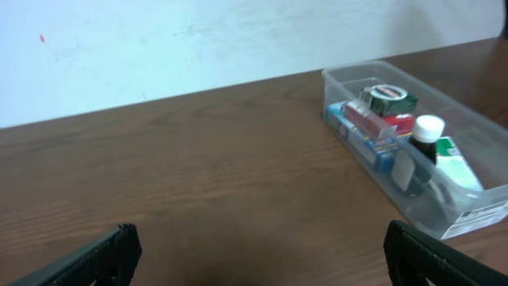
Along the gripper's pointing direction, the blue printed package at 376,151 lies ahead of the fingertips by 27.1 centimetres.
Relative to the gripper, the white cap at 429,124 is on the right.
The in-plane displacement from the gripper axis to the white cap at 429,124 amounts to 20.5 centimetres right and 3.9 centimetres down.
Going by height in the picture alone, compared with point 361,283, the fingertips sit higher.
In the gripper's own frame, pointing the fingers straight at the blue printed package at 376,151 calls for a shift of 18.2 centimetres right and 10.8 centimetres down.
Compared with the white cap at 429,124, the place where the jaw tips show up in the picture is lower.
